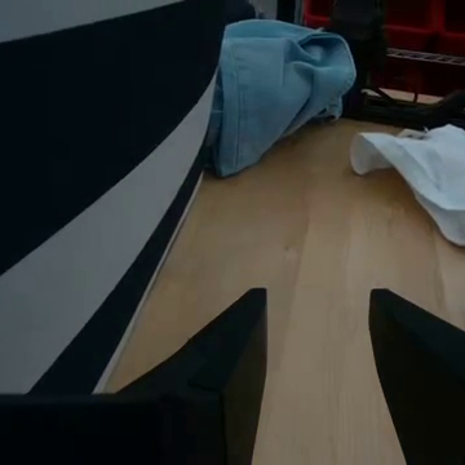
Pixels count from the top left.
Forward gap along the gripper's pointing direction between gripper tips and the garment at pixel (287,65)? 42.9 cm more.
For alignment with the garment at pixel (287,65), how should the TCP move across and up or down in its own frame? The gripper should go 0.7 cm left and 7.8 cm up.
